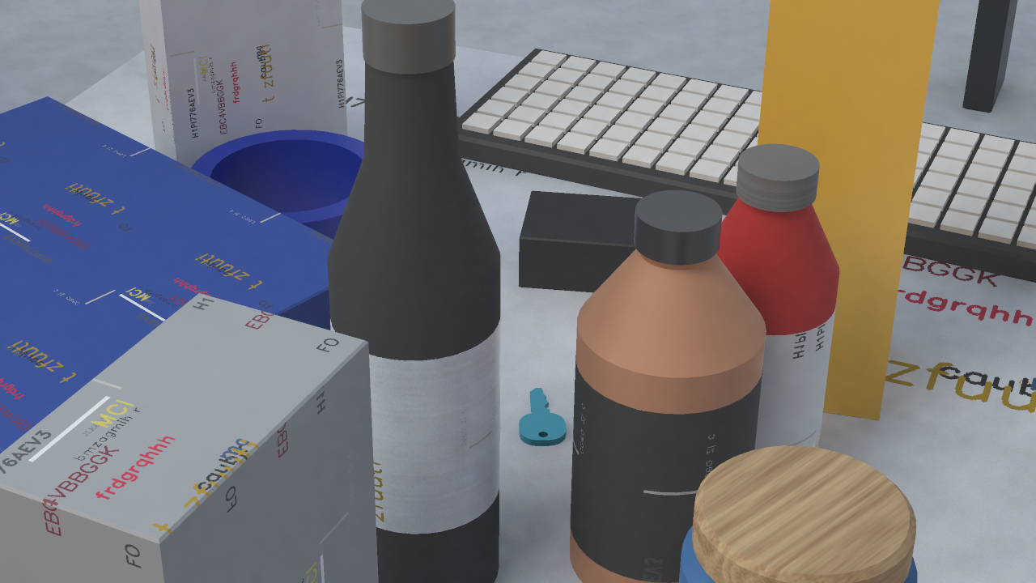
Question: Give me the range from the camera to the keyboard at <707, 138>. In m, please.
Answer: 0.960 meters

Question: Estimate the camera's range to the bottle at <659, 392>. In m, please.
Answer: 0.607 meters

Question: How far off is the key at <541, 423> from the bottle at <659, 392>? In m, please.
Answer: 0.156 meters

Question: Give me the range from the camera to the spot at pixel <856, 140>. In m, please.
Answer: 0.700 meters

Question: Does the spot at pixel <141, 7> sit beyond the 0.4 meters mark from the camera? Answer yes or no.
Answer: yes

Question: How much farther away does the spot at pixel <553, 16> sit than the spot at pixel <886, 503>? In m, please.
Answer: 2.773 meters

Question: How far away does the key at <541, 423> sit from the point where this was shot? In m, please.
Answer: 0.756 meters

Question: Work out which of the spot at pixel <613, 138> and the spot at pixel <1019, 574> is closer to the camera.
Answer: the spot at pixel <1019, 574>

